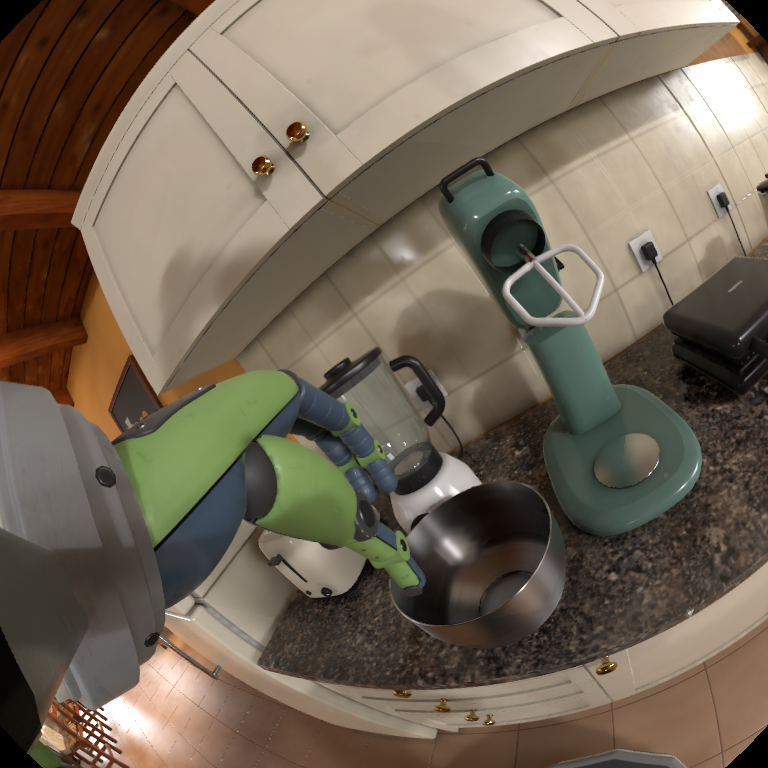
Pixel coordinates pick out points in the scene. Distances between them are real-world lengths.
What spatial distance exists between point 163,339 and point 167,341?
1.5cm

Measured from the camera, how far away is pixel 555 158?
51.6 cm

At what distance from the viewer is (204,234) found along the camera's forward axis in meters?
0.450

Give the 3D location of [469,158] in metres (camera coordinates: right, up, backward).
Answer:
(0.187, 0.494, -0.536)

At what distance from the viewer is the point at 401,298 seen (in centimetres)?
73.4

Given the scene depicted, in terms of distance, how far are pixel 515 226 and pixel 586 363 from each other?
10.03 inches

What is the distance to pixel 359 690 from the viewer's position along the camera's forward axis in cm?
44.9

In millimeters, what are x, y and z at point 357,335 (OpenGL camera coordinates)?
(-69, 126, -794)

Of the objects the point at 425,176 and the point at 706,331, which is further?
the point at 425,176

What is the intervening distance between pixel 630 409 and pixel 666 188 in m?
0.629

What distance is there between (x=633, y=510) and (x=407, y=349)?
0.611 metres

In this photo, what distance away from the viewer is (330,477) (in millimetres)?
92

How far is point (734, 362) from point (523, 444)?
18.80 inches

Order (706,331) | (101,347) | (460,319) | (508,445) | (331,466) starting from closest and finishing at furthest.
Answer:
(331,466), (706,331), (508,445), (460,319), (101,347)

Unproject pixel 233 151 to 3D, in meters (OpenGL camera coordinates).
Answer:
(-0.255, 0.394, -0.377)

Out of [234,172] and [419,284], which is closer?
[234,172]

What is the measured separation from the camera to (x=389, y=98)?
0.306 m

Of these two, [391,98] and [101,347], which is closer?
[391,98]

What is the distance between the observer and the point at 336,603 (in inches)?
20.73

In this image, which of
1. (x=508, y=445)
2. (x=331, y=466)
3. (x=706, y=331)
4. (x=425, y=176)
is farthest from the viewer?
(x=508, y=445)

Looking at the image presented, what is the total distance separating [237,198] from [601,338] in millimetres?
847

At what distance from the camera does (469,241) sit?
35.9 centimetres

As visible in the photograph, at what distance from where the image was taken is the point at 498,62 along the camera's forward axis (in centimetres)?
24.5
